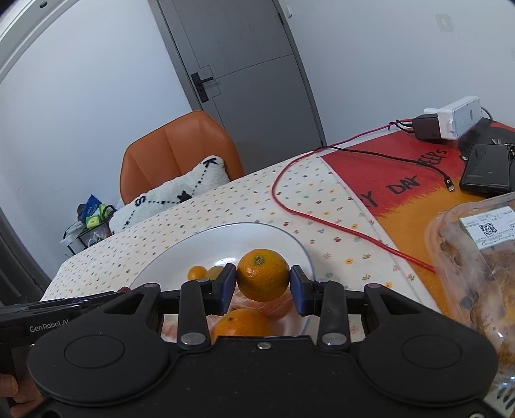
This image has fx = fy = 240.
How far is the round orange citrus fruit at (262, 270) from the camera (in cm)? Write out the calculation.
Real size ≈ 3.1 cm
Endpoints: (262, 249), (262, 302)
Size in pixels = 302 - 249 = 53 px
Depth = focal length × real size / size in pixels = 240 × 3.1 / 53 = 14.0 cm
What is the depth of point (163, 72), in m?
1.433
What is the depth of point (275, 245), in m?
0.231
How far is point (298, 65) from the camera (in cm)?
156.3
